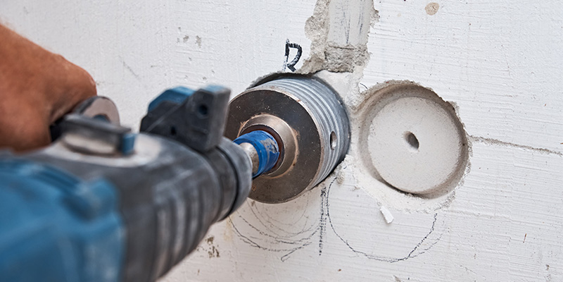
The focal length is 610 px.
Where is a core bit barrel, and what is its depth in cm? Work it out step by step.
Location: (293, 132)
Endpoints: (283, 75), (302, 192)
Apparent span = √((302 − 283)² + (192 − 75)²) = 119 px
Real span ≈ 6.9 cm
Depth = focal length × real span / apparent span = 610 × 6.9 / 119 = 35.4 cm
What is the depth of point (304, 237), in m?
0.397
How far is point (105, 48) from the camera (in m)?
0.408
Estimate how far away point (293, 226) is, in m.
0.397
